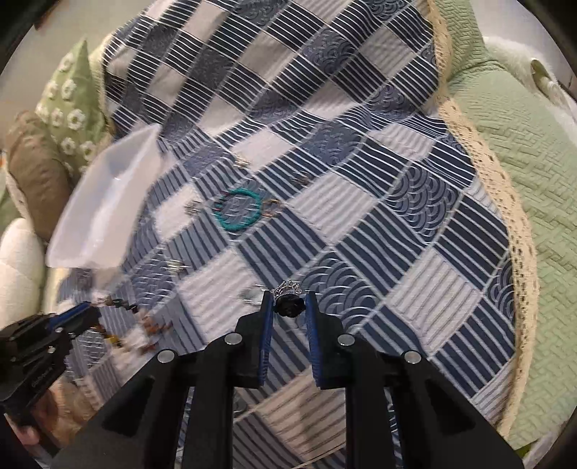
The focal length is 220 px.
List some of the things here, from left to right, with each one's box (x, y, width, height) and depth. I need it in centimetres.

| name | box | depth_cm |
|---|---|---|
| blue checkered blanket | [104, 0, 411, 469] | 29.7 |
| teal beaded bracelet | [214, 188, 48, 44] | 26.4 |

